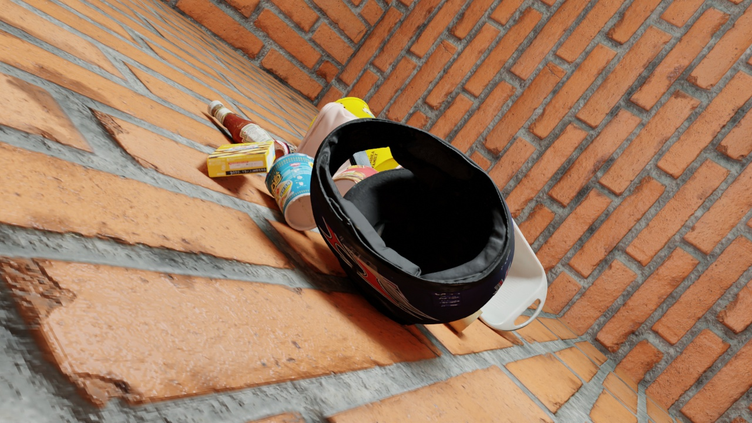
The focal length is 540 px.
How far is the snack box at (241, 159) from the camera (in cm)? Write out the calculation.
Edge pixels: (206, 162), (275, 156)
True size ≈ 10.7 cm
Size in the image = √((275 - 206)² + (162 - 156)²) = 69 px
Distance from the camera = focal length × true size / size in the image = 540 × 10.7 / 69 = 83.7 cm
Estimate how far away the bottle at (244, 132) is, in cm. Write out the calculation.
Edge pixels: (210, 102), (290, 152)
True size ≈ 19.0 cm
Size in the image = √((290 - 210)² + (152 - 102)²) = 94 px
Distance from the camera = focal length × true size / size in the image = 540 × 19.0 / 94 = 109.1 cm
